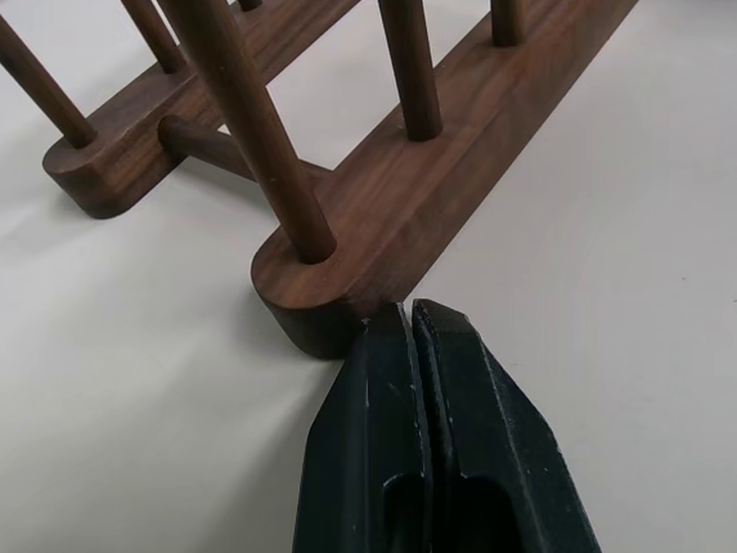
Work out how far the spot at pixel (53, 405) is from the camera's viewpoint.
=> About 10.8 cm.
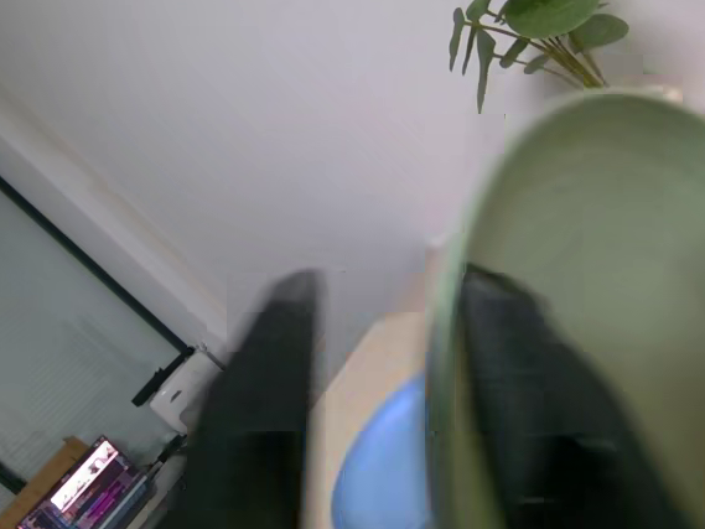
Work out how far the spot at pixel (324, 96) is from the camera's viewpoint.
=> About 83.8 cm.
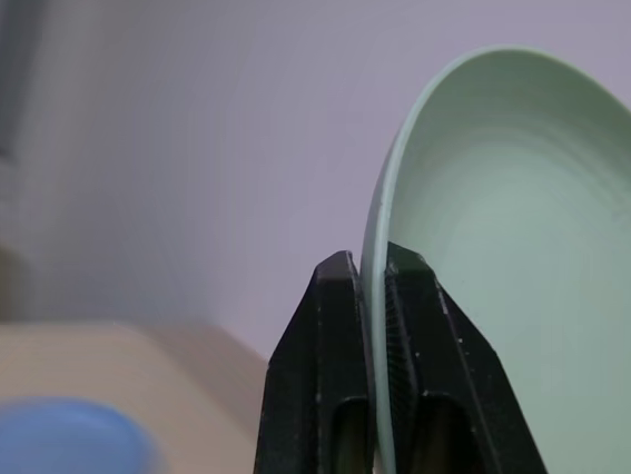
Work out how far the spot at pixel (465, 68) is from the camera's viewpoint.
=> About 11.1 cm.
